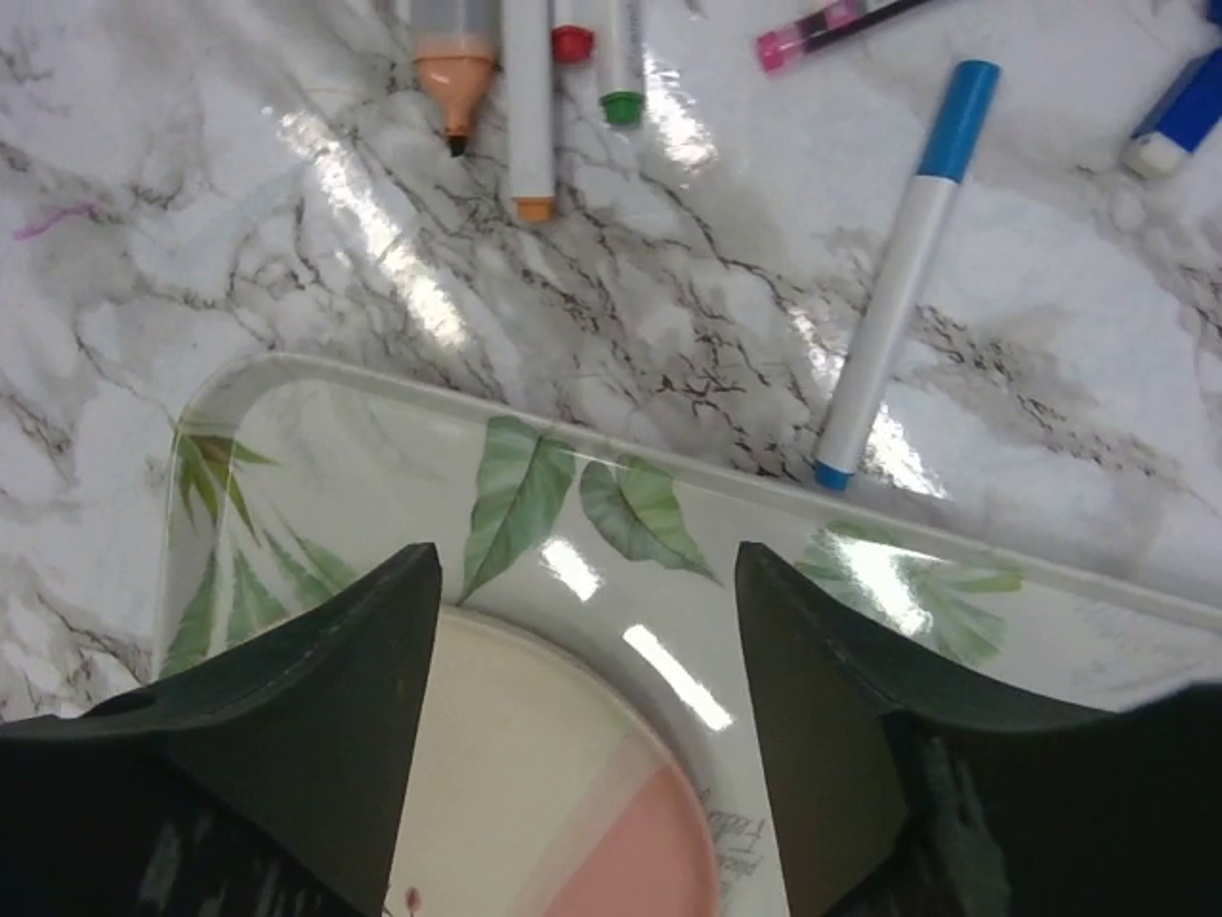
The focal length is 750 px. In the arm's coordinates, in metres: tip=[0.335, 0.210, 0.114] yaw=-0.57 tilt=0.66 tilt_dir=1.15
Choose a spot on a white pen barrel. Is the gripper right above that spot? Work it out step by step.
White pen barrel: at (881, 333)
Going straight down, the gripper lands at: (630, 460)
Offset right in the picture ≈ 0.074 m
Offset up in the picture ≈ 0.039 m
Picture right, in the arm's axes = (cos(yaw), sin(yaw)) = (cos(-0.57), sin(-0.57)) = (0.842, -0.540)
Picture up, in the arm's axes = (-sin(yaw), cos(yaw)) = (0.540, 0.842)
Move = offset right * picture right + offset up * picture up = 0.074 * (0.842, -0.540) + 0.039 * (0.540, 0.842) = (0.083, -0.007) m
Target = tip + move = (0.335, 0.210) + (0.083, -0.007) = (0.418, 0.203) m
Length of the move = sqrt(0.083^2 + (-0.007)^2) = 0.083 m
Lined up (within 0.02 m)? 0.083 >= 0.02, so no
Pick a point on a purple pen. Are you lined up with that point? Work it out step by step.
Purple pen: at (783, 46)
Going straight down, the gripper lands at: (630, 460)
Offset right in the picture ≈ 0.044 m
Offset up in the picture ≈ 0.117 m
Picture right, in the arm's axes = (cos(yaw), sin(yaw)) = (cos(-0.57), sin(-0.57)) = (0.842, -0.540)
Picture up, in the arm's axes = (-sin(yaw), cos(yaw)) = (0.540, 0.842)
Move = offset right * picture right + offset up * picture up = 0.044 * (0.842, -0.540) + 0.117 * (0.540, 0.842) = (0.100, 0.075) m
Target = tip + move = (0.335, 0.210) + (0.100, 0.075) = (0.435, 0.285) m
Length of the move = sqrt(0.100^2 + 0.075^2) = 0.125 m
Lined up (within 0.02 m)? 0.125 >= 0.02, so no
